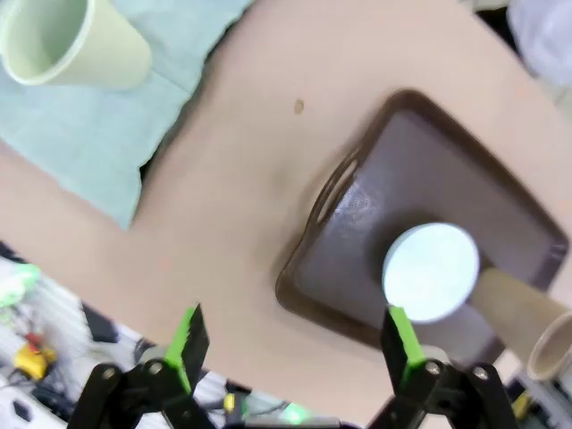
**closer one? point (369,90) / point (277,393)**
point (369,90)

**closer one? point (531,416) / point (416,60)**
point (416,60)

**How far would I have to move to get from point (183,168) to point (474,85) in a straight line? I need it in centimeters.**
36.3 cm

**Find the depth of point (530,132). I need it in centimeters.**
34.7 cm

**What's the camera depth reading for point (183,168)? I need it in centimeters.**
34.2 cm

